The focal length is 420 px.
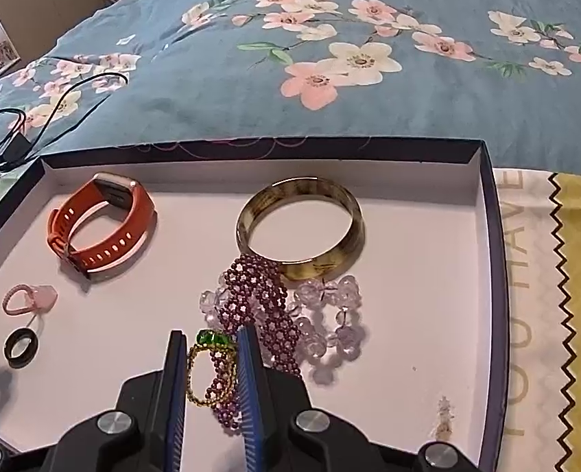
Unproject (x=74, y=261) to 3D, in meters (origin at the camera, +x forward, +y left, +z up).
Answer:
(0.208, 0.117, -0.014)

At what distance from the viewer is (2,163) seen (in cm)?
58.9

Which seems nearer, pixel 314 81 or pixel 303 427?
pixel 303 427

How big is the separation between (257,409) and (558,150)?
1.175ft

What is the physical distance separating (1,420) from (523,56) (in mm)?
638

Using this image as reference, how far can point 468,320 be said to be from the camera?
0.159 m

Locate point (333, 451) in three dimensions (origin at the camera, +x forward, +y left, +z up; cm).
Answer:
(6.8, -0.9, -3.8)

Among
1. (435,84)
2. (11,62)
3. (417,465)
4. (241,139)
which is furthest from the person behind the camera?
(11,62)

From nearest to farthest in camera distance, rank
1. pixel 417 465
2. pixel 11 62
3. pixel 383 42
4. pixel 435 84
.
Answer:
pixel 417 465
pixel 435 84
pixel 383 42
pixel 11 62

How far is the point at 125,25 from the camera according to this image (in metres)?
0.965

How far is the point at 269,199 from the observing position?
0.725ft

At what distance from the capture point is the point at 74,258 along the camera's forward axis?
0.673 feet

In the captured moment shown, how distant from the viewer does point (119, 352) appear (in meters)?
0.179

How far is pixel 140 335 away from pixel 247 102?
30.6 cm

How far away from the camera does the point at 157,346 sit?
178 millimetres

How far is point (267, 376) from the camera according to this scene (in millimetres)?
92

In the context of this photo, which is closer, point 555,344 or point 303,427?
point 303,427

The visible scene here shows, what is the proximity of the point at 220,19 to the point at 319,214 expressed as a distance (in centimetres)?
50.3

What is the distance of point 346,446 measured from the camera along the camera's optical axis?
0.226 ft

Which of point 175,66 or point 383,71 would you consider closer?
point 383,71

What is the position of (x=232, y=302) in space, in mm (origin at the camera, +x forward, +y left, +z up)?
(167, 23, -27)

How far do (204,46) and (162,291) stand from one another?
0.434 metres

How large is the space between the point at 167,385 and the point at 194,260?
0.419ft
